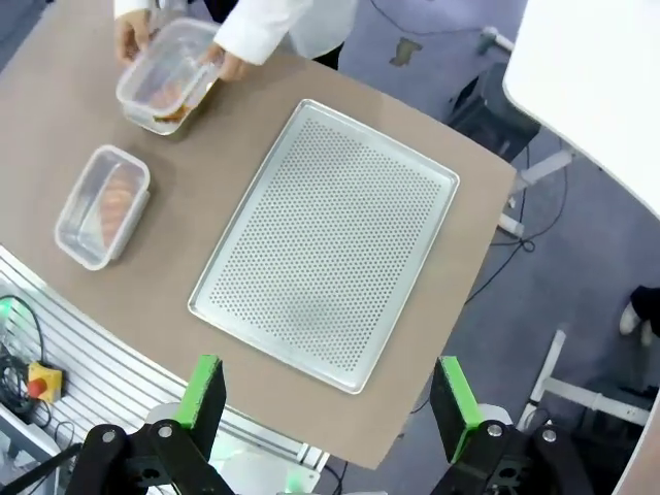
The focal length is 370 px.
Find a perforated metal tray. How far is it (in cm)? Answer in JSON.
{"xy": [312, 268], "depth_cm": 59.0}
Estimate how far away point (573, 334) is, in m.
1.514
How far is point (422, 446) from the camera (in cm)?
145.6
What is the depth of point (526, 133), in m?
1.163
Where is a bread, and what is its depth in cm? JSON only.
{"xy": [118, 195], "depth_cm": 54.3}
